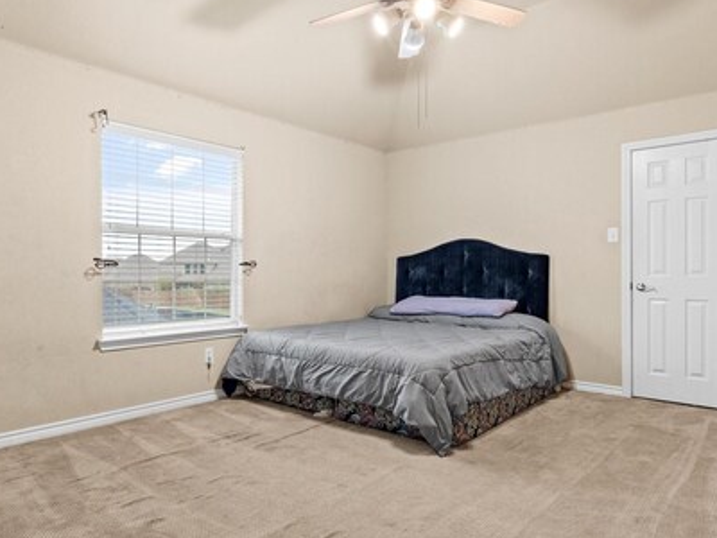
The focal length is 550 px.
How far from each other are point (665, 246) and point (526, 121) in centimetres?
150

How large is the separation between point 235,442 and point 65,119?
220 centimetres

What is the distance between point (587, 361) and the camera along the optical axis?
460 centimetres

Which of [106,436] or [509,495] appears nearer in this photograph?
[509,495]

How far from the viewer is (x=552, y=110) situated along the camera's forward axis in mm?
4620

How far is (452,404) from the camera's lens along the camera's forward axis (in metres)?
3.11

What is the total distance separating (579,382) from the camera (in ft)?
15.2

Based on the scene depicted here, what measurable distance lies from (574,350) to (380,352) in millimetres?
2092

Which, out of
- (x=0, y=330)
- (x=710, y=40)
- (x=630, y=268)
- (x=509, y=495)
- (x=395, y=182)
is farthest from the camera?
(x=395, y=182)

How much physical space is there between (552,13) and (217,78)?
2353 millimetres

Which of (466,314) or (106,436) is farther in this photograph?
(466,314)

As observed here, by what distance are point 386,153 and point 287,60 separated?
6.46ft

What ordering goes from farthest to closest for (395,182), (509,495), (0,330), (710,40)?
(395,182)
(710,40)
(0,330)
(509,495)

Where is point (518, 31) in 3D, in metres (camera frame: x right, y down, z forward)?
(1.13, -1.69, 4.02)

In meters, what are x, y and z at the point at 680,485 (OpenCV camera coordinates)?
(1.48, 1.00, 2.67)

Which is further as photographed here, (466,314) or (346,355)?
(466,314)

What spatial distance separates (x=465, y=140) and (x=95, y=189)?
3.31 metres

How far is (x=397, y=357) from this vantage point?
3.25 m

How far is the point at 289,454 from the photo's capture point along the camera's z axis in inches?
117

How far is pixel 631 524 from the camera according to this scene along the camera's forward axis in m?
2.25

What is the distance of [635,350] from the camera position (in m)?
4.38

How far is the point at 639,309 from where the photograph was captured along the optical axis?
4.36 meters

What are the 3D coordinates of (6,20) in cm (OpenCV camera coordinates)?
(-193, -136, 288)
